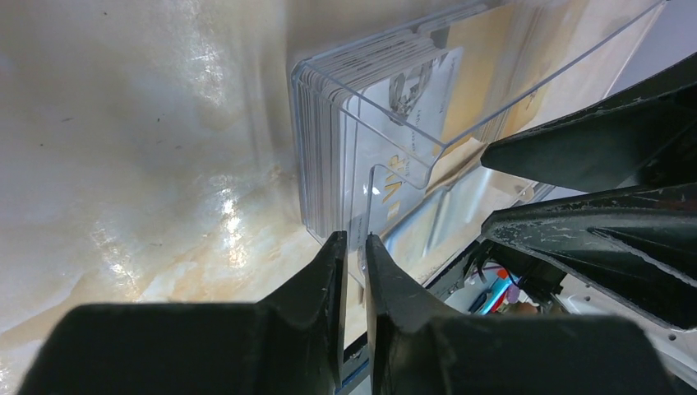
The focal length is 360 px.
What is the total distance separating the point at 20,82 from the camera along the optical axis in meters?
0.075

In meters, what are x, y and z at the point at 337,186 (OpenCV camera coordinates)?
(-0.007, -0.004, 0.137)

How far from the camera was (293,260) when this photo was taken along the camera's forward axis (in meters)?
0.195

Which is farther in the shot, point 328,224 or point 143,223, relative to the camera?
point 328,224

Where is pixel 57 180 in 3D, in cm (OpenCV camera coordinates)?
(-7.6, -0.4, 9.0)

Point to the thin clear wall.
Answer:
[386,176]

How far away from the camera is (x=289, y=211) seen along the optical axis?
16.7 cm

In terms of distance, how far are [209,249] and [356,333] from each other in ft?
0.842

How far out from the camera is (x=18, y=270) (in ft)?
0.315

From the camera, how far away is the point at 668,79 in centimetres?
12.6

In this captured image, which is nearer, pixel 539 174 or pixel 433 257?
pixel 539 174

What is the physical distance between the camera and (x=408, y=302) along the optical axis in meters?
0.079

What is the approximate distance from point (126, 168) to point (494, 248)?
0.604 meters

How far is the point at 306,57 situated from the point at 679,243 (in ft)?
0.450

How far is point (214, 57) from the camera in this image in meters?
0.101

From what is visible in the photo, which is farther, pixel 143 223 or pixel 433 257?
pixel 433 257

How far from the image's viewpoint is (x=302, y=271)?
0.325 ft
